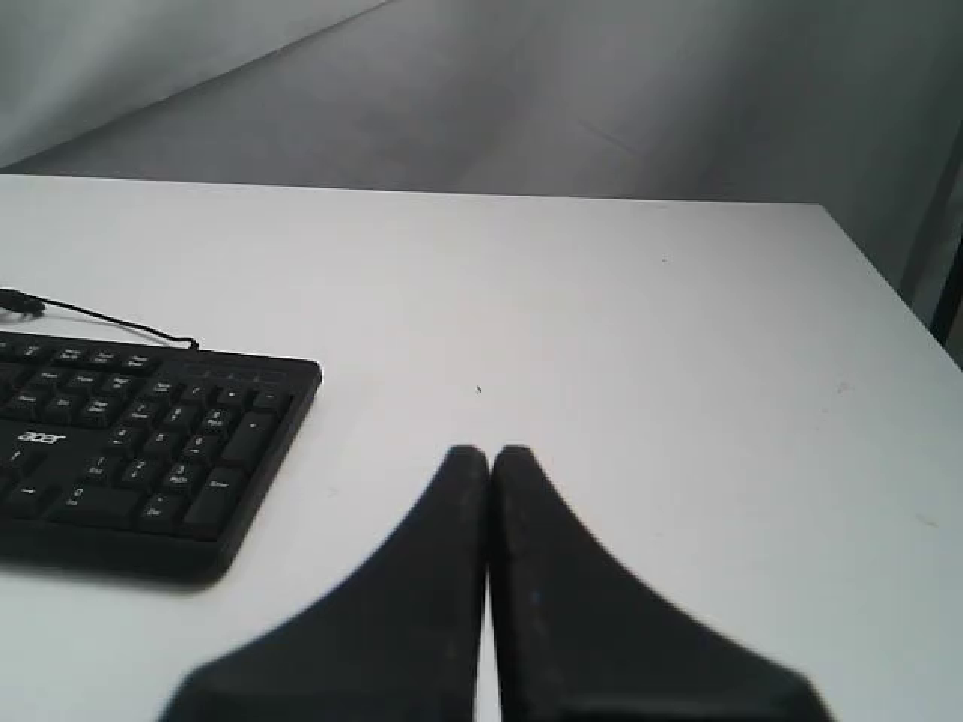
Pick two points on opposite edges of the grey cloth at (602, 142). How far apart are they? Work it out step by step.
True size ≈ 104.0 cm
Edge pixels: (78, 142), (951, 142)
Size in pixels = 951 − 78 = 873 px
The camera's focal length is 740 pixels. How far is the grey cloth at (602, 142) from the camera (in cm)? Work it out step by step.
Distance from the camera = focal length × true size / size in pixels = 740 × 104.0 / 873 = 88.2 cm
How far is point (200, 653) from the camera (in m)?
0.288
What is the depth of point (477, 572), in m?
0.081
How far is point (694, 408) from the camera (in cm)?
42.8
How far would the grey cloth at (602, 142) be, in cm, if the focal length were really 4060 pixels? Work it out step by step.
Distance from the camera = focal length × true size / size in pixels = 4060 × 104.0 / 873 = 483.7 cm
